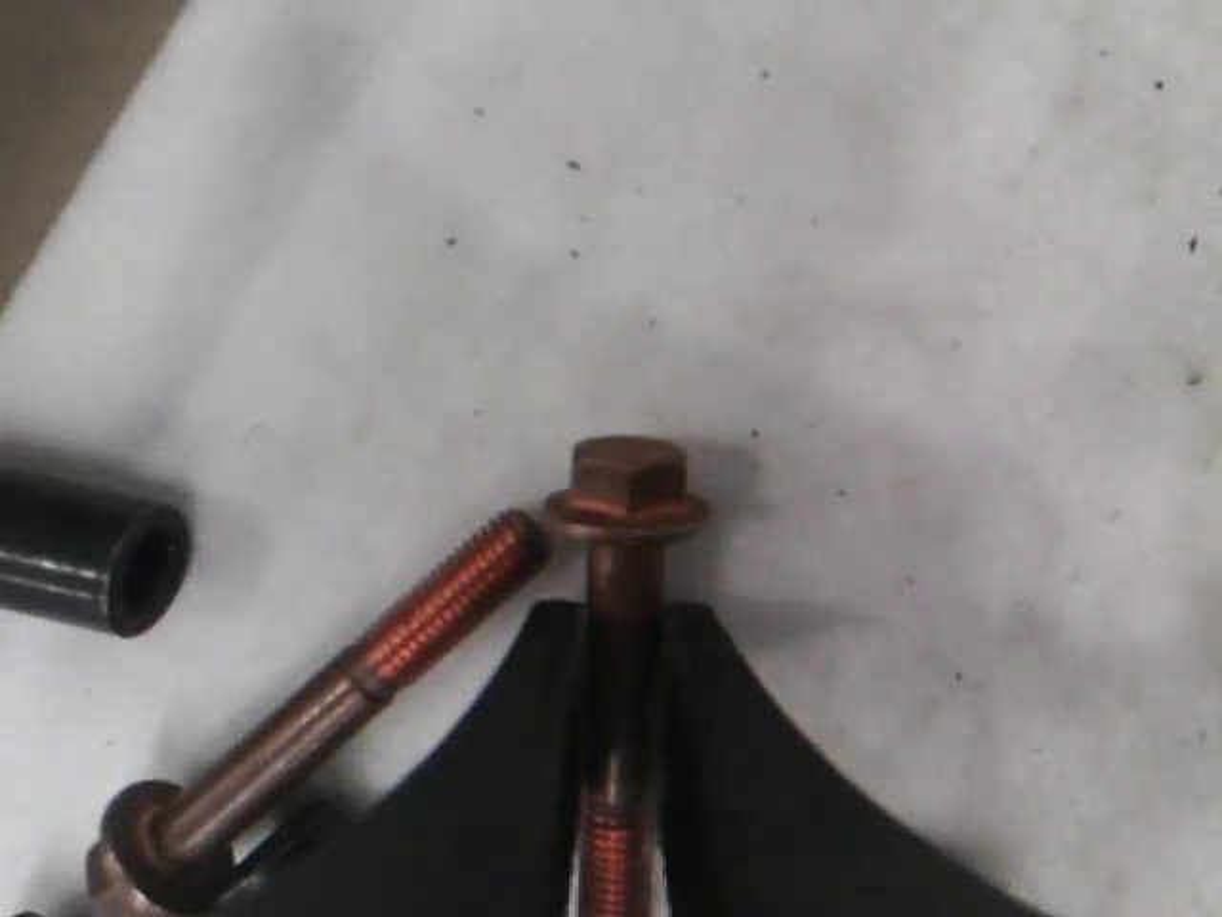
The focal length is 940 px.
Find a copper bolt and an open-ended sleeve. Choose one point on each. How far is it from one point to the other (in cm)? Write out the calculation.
Copper bolt: at (627, 501), depth ≈ 10.9 cm
Open-ended sleeve: at (86, 554), depth ≈ 12.0 cm
Difference across the image ≈ 6.8 cm
Depth difference = 12.0 − 10.9 = 1.1 cm
Total distance = √(difference across the image² + depth difference²) = √(6.8² + 1.1²) = 6.9 cm
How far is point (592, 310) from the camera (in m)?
0.123
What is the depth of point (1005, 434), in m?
0.120
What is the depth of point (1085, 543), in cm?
12.0
